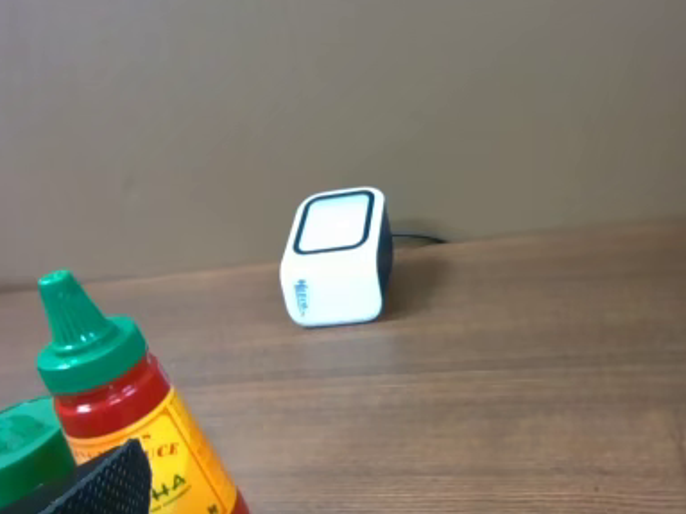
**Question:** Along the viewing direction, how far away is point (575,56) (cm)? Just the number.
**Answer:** 51.0

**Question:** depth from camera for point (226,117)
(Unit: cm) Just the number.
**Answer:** 63.7

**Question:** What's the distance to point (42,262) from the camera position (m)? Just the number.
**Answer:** 0.801

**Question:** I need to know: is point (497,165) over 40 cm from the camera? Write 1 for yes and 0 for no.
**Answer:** 1

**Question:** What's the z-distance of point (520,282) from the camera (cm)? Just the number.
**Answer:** 51.7

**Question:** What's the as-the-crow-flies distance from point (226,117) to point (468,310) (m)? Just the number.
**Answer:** 0.331

